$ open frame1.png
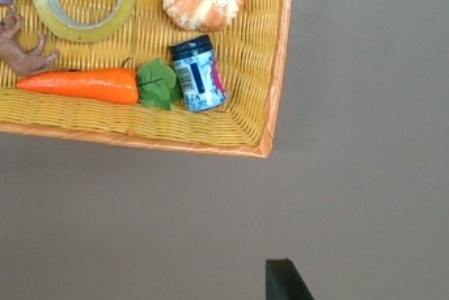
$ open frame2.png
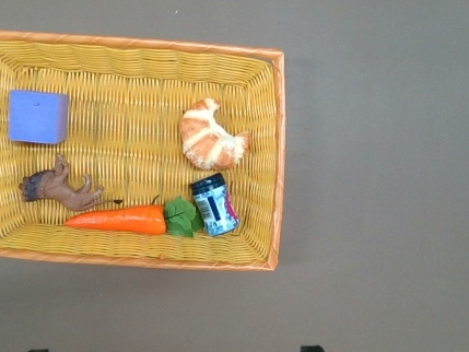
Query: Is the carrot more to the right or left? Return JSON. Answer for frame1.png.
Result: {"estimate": "left"}
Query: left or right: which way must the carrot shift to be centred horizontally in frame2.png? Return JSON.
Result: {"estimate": "right"}
